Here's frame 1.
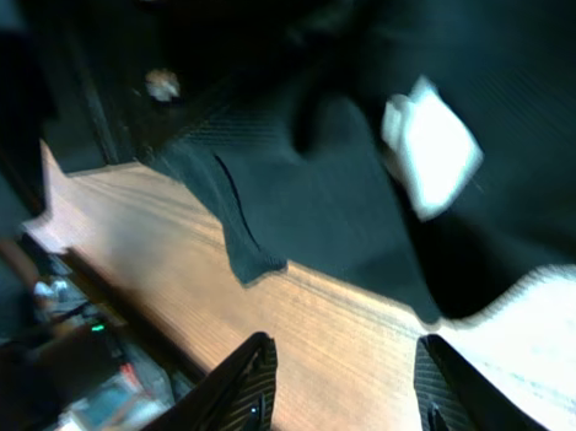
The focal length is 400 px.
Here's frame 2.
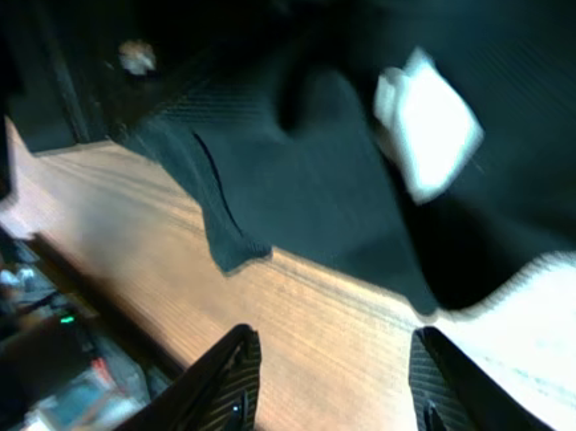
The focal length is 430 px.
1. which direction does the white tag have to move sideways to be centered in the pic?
left
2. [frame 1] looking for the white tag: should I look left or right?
right
